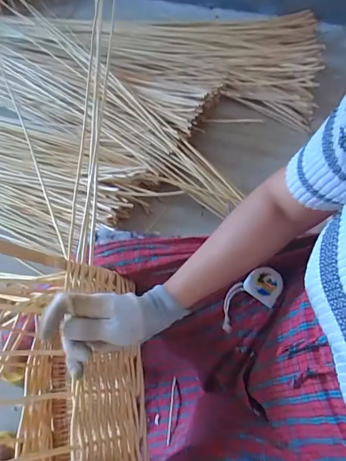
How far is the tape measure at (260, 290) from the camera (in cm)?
54.7
